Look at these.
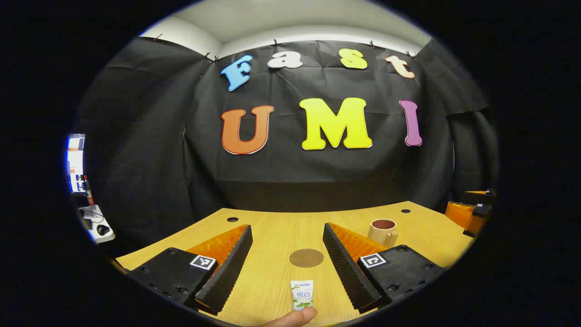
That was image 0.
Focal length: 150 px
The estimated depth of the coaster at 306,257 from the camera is 302 mm.
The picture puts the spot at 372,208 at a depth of 591 mm.
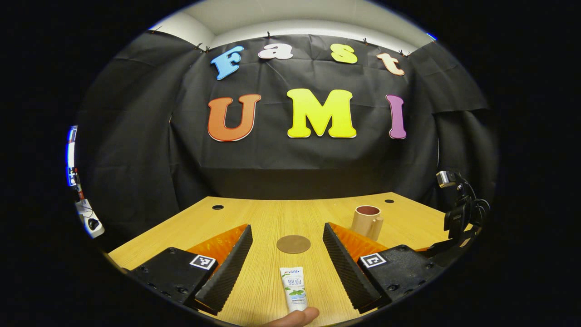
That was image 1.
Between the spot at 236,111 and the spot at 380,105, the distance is 790 mm.
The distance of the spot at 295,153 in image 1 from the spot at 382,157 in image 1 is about 483 mm.
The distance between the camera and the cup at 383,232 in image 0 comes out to 247 mm.
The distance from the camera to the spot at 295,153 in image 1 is 671 mm.
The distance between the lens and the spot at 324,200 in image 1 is 680 mm.
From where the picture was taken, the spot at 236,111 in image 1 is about 646 mm away.
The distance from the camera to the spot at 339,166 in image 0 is 631 mm.
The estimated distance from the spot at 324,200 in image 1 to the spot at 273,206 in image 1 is 255 mm.
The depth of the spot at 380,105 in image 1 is 636 mm.
